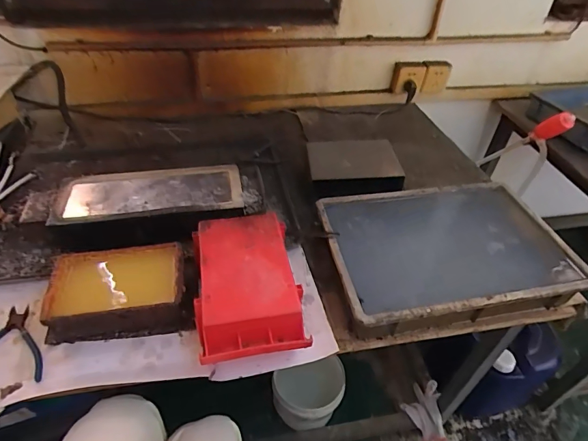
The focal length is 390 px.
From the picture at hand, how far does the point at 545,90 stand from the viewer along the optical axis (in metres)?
1.329

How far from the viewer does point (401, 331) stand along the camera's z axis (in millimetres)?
671

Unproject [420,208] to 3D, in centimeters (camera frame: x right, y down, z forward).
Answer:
(25.6, -2.4, 79.2)

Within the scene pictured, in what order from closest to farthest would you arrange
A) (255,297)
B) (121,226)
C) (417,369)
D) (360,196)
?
(255,297)
(121,226)
(360,196)
(417,369)

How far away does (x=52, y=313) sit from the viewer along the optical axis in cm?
58.3

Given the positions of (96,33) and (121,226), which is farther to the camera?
(96,33)

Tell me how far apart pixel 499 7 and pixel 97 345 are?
137.8 cm

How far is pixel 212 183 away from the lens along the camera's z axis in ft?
2.562

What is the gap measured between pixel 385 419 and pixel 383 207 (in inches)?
28.85

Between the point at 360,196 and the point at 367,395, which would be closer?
the point at 360,196

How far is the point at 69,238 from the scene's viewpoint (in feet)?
2.333

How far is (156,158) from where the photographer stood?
969 mm

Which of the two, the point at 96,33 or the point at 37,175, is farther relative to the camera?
the point at 96,33

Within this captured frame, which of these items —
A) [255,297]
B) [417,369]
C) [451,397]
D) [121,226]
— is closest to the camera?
[255,297]

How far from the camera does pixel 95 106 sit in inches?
45.23

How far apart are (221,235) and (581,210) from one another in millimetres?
1914

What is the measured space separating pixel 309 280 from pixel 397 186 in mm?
295

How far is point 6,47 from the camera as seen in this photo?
986mm

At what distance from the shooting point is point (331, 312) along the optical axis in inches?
27.17

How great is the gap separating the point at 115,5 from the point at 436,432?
4.800ft

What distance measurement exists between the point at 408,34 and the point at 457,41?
149mm

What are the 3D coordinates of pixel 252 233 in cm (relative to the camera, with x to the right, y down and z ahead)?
(-6.9, 2.1, 64.6)

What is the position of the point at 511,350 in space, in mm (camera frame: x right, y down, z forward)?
(629, 375, 1125)
